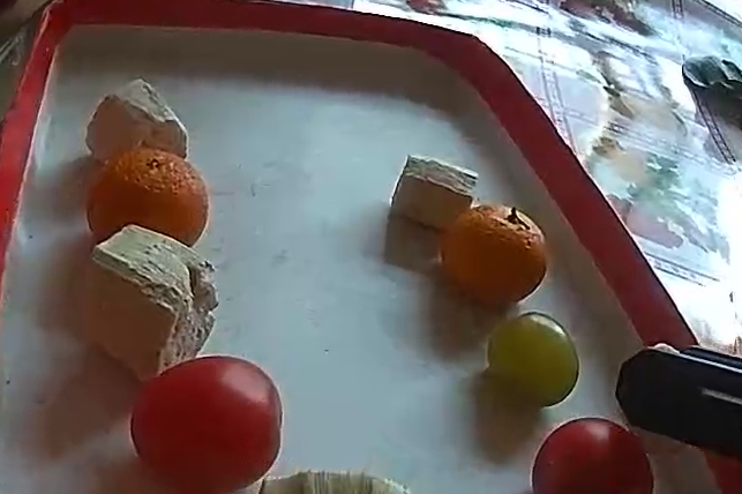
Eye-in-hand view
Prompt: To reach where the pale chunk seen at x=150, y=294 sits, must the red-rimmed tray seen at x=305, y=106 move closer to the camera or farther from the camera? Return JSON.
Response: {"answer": "closer"}

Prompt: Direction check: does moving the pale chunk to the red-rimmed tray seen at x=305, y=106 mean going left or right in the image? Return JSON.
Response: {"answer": "right"}

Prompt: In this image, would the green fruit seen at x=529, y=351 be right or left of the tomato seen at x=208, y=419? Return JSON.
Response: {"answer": "right"}

